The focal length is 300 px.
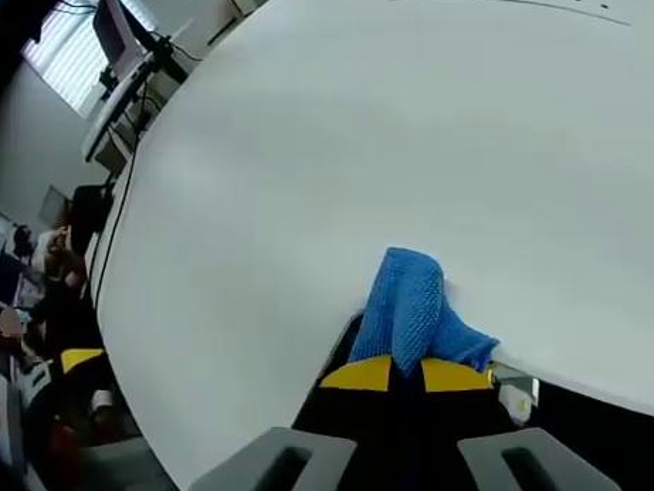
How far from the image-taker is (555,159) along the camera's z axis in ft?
0.426

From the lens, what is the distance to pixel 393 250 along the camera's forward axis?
0.129 meters

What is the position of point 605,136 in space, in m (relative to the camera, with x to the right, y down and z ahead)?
(0.169, -0.067, 0.115)

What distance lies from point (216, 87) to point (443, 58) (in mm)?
352

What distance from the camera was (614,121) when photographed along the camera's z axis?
4.45 inches

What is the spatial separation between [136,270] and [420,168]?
0.330m

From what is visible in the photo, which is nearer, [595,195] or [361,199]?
[595,195]

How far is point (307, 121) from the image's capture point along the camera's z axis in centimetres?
24.4

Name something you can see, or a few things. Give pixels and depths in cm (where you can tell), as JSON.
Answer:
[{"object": "mirror", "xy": [629, 446]}, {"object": "cloth", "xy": [409, 314], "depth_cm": 11.0}]

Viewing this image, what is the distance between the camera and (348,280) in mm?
168

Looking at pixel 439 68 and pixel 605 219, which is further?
pixel 439 68

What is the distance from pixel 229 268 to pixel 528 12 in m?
0.374

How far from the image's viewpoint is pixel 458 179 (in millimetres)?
157

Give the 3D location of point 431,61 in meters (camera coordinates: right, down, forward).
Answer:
(0.082, -0.155, 0.206)

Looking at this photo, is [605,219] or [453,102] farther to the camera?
[453,102]

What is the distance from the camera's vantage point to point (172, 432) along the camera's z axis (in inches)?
7.75

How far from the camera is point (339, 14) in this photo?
0.327 metres

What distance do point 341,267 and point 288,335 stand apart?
52 mm
